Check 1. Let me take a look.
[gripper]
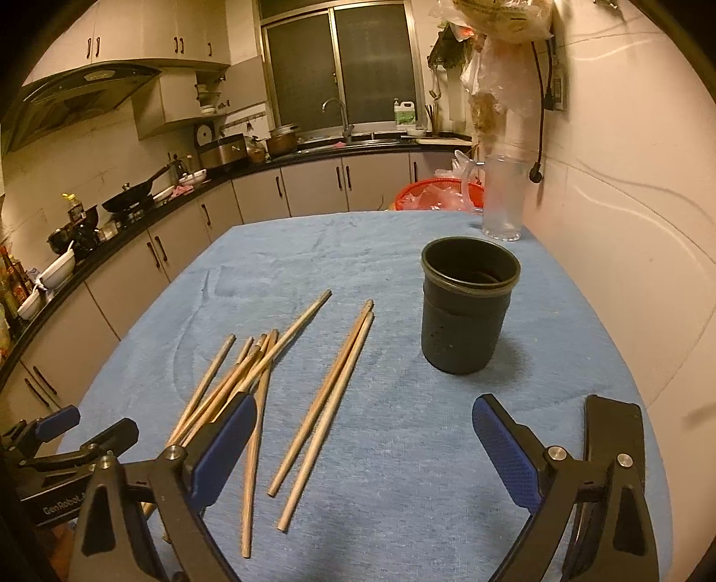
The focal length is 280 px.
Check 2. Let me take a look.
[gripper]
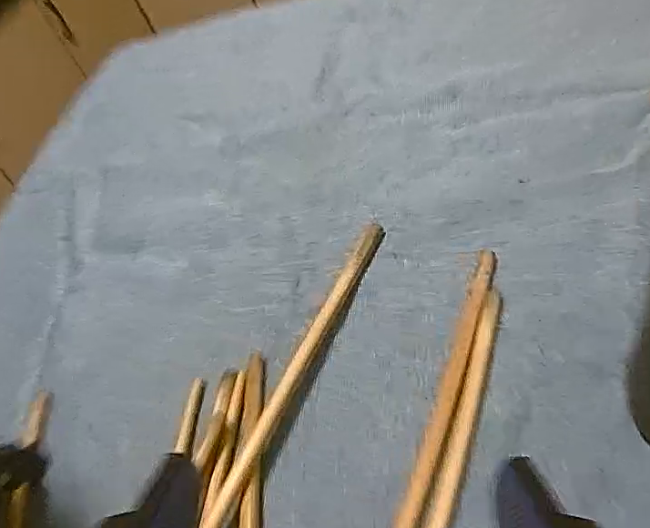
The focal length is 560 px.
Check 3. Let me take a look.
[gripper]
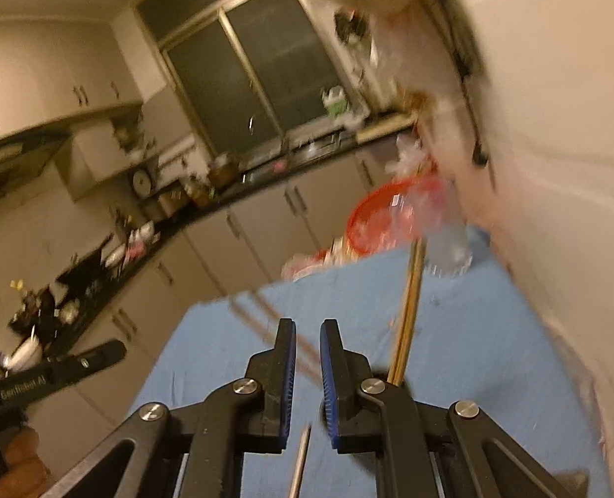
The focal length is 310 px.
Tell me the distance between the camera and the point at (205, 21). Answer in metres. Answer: Along the camera's viewing axis, the point at (205, 21) is 1.626 m out.
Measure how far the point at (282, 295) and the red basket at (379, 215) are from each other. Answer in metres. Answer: Measured point to point, the point at (282, 295) and the red basket at (379, 215) are 0.332 m apart.
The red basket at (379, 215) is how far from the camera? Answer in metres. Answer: Along the camera's viewing axis, the red basket at (379, 215) is 0.769 m out.
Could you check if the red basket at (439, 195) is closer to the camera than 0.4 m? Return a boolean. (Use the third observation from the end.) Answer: false
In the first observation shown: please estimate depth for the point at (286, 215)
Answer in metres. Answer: The point at (286, 215) sits 1.565 m from the camera.
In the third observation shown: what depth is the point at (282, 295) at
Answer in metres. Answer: The camera sees the point at (282, 295) at a depth of 0.623 m.
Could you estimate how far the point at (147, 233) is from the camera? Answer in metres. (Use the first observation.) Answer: From the lens, the point at (147, 233) is about 0.871 m away.
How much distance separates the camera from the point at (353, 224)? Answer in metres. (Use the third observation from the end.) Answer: The photo places the point at (353, 224) at a depth of 0.522 m.
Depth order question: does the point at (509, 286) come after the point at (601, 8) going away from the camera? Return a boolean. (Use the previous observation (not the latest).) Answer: false
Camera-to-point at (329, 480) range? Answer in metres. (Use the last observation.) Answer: The camera is separated from the point at (329, 480) by 0.253 m.
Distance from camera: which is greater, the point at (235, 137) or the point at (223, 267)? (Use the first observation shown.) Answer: For the point at (235, 137) versus the point at (223, 267), the deeper object is the point at (235, 137).
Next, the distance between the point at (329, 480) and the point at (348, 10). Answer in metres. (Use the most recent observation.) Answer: The distance of the point at (329, 480) from the point at (348, 10) is about 0.750 m.
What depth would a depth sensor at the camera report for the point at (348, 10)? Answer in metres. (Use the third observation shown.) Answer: The scene depth at the point at (348, 10) is 0.460 m.
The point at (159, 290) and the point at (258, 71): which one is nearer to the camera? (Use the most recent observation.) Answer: Between the point at (159, 290) and the point at (258, 71), the lens is nearest to the point at (159, 290).
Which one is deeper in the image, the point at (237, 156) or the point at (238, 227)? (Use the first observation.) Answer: When the point at (238, 227) and the point at (237, 156) are compared by camera distance, the farther is the point at (237, 156).
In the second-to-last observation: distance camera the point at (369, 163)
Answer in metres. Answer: The point at (369, 163) appears at a camera distance of 0.309 m.
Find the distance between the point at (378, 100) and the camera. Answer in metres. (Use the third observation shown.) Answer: The camera's distance to the point at (378, 100) comes out to 1.691 m.
